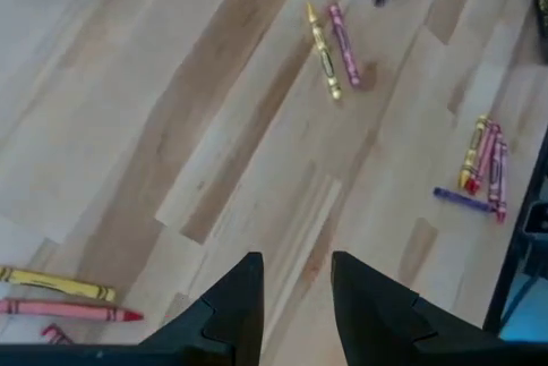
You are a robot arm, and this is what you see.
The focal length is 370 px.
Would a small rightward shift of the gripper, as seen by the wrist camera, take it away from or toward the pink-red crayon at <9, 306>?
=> away from
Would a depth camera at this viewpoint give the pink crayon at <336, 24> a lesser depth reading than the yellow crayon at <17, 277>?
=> no
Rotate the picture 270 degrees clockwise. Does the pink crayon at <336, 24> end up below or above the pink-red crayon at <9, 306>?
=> above
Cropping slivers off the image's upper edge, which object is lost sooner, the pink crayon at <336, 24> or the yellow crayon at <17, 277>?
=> the pink crayon
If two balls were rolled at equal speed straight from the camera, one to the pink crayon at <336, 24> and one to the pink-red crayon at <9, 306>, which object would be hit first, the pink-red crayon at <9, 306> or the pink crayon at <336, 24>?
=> the pink-red crayon
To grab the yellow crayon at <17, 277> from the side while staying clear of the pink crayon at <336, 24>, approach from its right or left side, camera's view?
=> left
